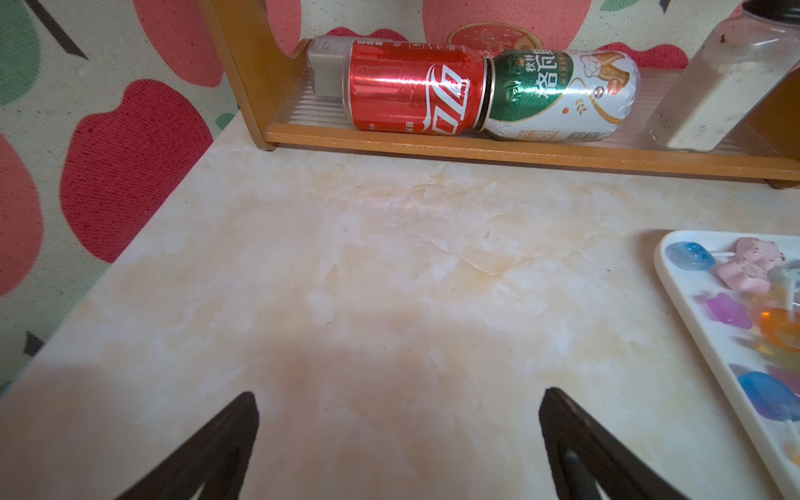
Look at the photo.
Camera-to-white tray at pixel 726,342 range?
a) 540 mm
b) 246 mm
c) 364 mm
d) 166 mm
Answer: d
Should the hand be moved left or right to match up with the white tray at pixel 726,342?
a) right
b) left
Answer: a
